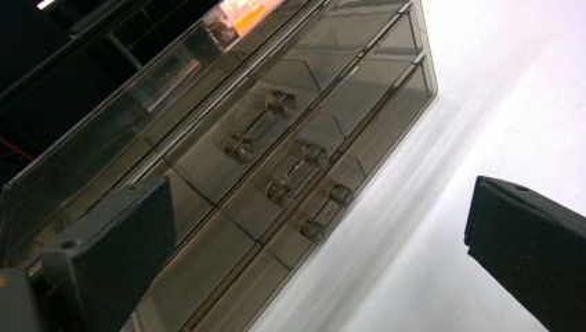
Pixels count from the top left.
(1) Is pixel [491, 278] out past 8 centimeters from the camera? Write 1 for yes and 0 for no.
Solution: 1
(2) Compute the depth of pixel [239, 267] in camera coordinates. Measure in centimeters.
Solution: That's 14.6 centimeters.
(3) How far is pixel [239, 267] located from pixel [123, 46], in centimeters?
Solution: Looks like 156.6 centimeters.
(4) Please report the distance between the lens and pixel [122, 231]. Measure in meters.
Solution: About 0.064 meters.
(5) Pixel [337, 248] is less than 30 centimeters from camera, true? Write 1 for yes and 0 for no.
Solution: 1
